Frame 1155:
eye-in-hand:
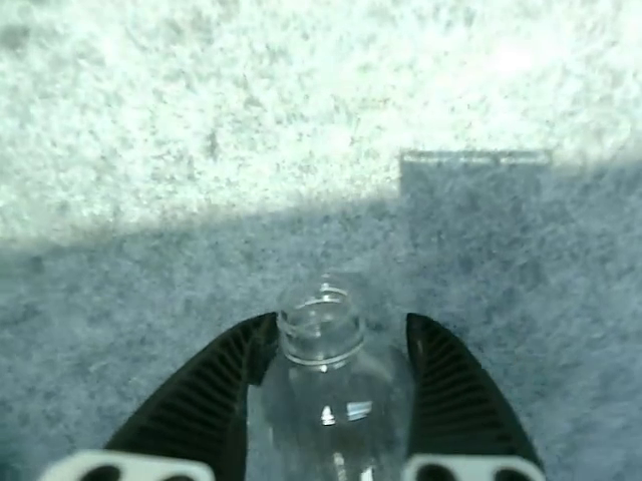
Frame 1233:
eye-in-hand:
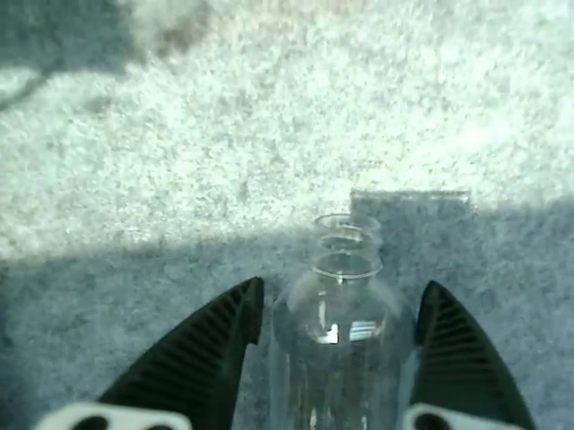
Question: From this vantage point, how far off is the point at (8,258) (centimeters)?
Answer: 13.2

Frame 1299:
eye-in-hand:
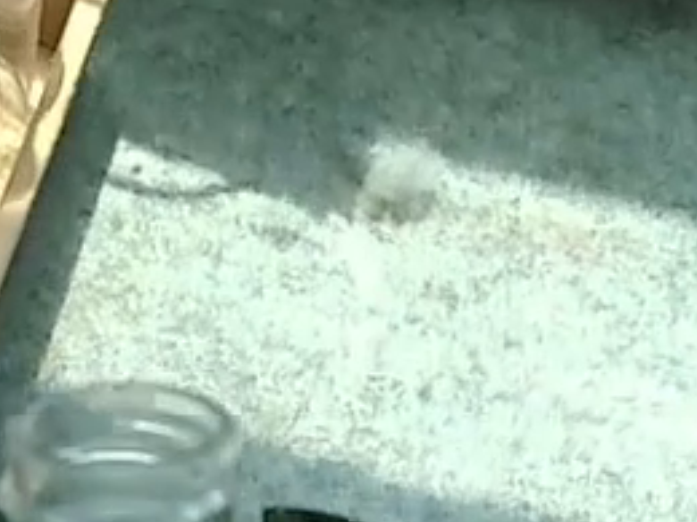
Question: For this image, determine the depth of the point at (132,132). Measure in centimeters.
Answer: 28.8

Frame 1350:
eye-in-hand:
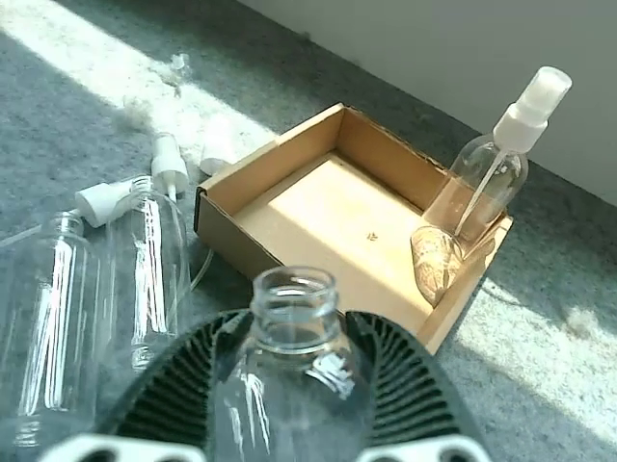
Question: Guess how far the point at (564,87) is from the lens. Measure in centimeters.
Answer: 21.5

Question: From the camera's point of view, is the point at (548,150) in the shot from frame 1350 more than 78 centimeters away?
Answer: no

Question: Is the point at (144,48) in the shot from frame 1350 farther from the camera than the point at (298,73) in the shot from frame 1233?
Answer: yes

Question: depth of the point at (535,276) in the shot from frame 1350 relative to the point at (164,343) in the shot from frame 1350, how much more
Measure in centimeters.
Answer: 10.4

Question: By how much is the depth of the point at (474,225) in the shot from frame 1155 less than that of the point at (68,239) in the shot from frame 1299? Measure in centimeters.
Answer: 15.3

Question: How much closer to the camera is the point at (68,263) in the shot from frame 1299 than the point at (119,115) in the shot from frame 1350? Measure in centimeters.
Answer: 5.8

